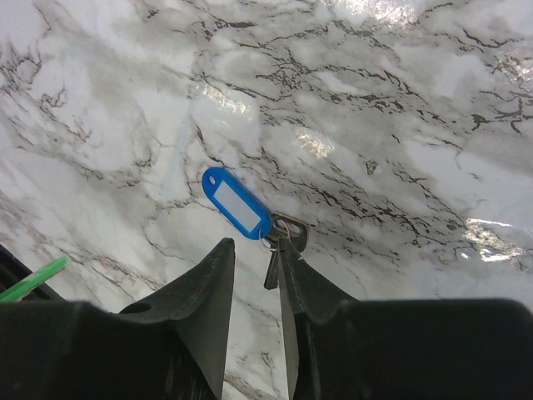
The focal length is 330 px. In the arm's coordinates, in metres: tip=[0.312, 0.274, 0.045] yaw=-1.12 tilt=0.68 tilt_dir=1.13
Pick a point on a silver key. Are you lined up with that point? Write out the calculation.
Silver key: at (286, 227)
Where the gripper would land if it went straight down: (281, 221)
Error right in the picture ≈ 0.003 m
Error up in the picture ≈ -0.003 m
Picture right, in the arm's axes = (cos(yaw), sin(yaw)) = (cos(-1.12), sin(-1.12)) = (0.436, -0.900)
Picture up, in the arm's axes = (-sin(yaw), cos(yaw)) = (0.900, 0.436)
Move = error right * picture right + error up * picture up = 0.003 * (0.436, -0.900) + (-0.003) * (0.900, 0.436) = (-0.001, -0.004) m
New position = tip + move = (0.312, 0.274) + (-0.001, -0.004) = (0.311, 0.270) m
Length of the move = sqrt((-0.001)^2 + (-0.004)^2) = 0.004 m
Lined up (within 0.02 m)? 0.004 < 0.02, so yes
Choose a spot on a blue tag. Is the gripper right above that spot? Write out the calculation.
Blue tag: at (241, 207)
Where the gripper would land if it went straight down: (281, 221)
Error right in the picture ≈ -0.021 m
Error up in the picture ≈ 0.006 m
Picture right, in the arm's axes = (cos(yaw), sin(yaw)) = (cos(-1.12), sin(-1.12)) = (0.436, -0.900)
Picture up, in the arm's axes = (-sin(yaw), cos(yaw)) = (0.900, 0.436)
Move = error right * picture right + error up * picture up = -0.021 * (0.436, -0.900) + 0.006 * (0.900, 0.436) = (-0.004, 0.022) m
New position = tip + move = (0.312, 0.274) + (-0.004, 0.022) = (0.308, 0.296) m
Length of the move = sqrt((-0.004)^2 + 0.022^2) = 0.022 m
Lined up (within 0.02 m)? 0.022 >= 0.02, so no
